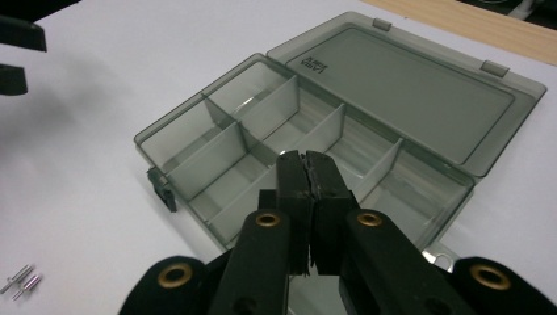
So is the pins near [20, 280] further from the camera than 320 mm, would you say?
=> no
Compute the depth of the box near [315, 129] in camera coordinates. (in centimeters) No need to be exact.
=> It's 20 cm away.
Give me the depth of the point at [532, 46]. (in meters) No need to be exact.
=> It's roughly 0.31 m from the lens.
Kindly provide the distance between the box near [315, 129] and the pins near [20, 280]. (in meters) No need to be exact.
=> ~0.24 m
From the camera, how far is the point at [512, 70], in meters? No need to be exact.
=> It's 0.26 m away.
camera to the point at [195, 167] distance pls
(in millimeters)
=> Around 206 mm.
